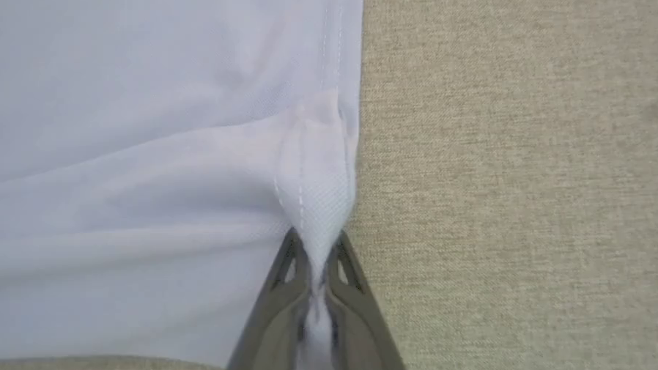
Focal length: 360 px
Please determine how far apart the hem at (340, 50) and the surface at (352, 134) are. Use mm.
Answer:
Around 38 mm.
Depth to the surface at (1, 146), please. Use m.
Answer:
Around 0.157 m.
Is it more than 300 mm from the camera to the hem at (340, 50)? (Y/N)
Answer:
N.
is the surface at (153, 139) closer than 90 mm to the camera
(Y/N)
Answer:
N.
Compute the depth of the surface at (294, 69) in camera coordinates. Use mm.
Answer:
Around 153 mm.
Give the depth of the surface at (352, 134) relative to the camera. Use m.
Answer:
Around 0.147 m.
